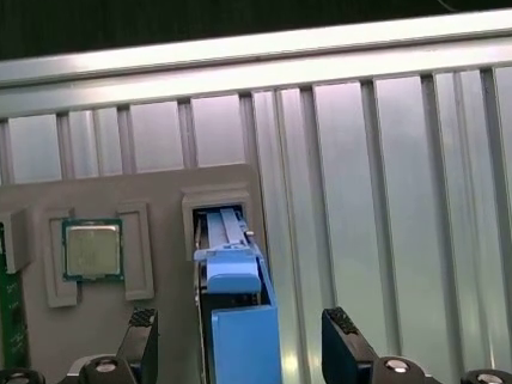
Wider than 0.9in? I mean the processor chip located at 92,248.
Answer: Yep.
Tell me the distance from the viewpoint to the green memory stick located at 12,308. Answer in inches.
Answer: Approx. 11.0in.
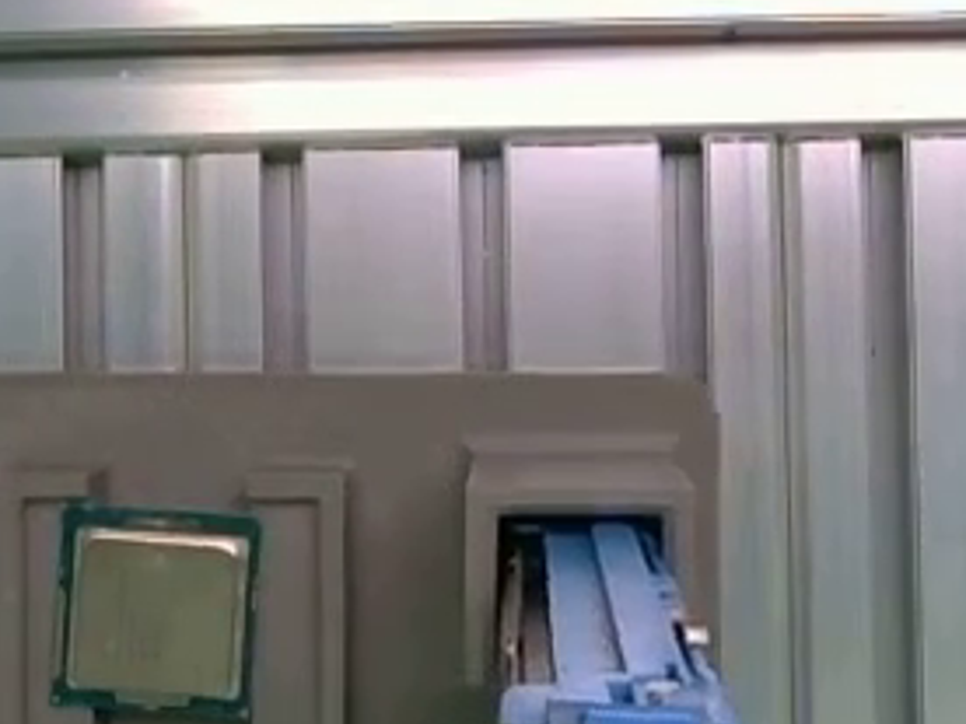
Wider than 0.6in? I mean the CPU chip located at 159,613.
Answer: Yep.
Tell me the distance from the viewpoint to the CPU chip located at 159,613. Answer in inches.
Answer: Approx. 9.9in.
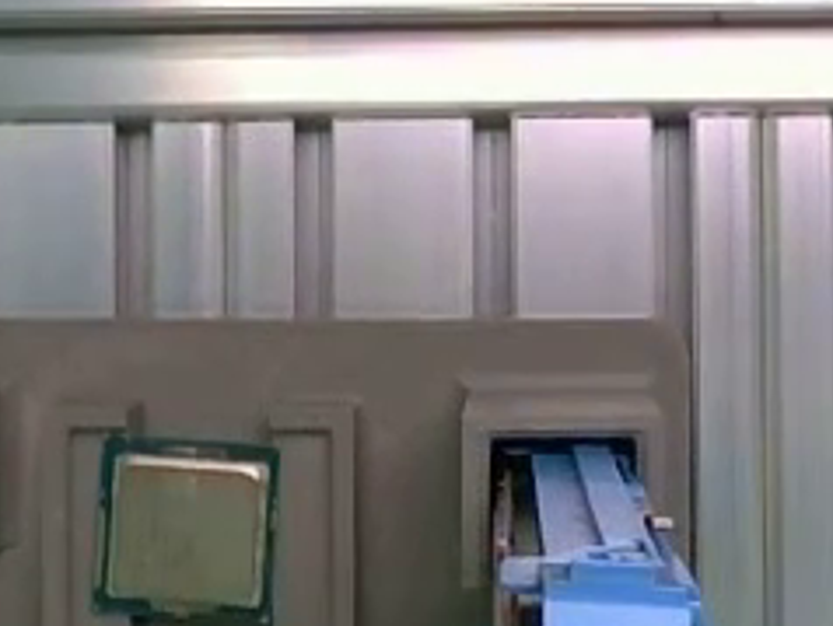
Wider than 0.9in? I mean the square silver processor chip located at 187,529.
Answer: Yep.
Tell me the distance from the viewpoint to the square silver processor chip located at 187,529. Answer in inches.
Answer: Approx. 11.2in.
